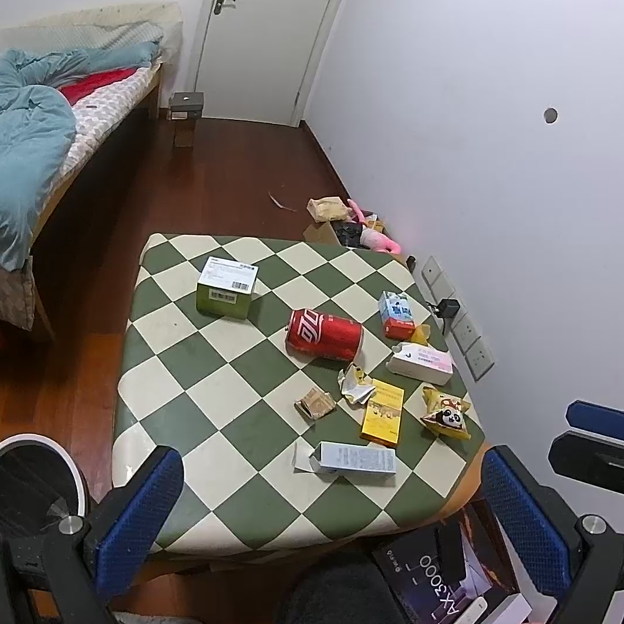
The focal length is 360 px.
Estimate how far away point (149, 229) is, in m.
1.265
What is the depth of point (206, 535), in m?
0.354
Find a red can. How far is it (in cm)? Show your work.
Location: (323, 334)
Edges: (288, 326), (359, 344)
Size in pixels = sqrt((359 - 288)^2 + (344 - 326)^2) = 73 px
Actual size: about 10.7 cm
Distance = focal length * actual size / size in pixels = 360 * 10.7 / 73 = 52.8 cm
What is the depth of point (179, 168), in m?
1.617
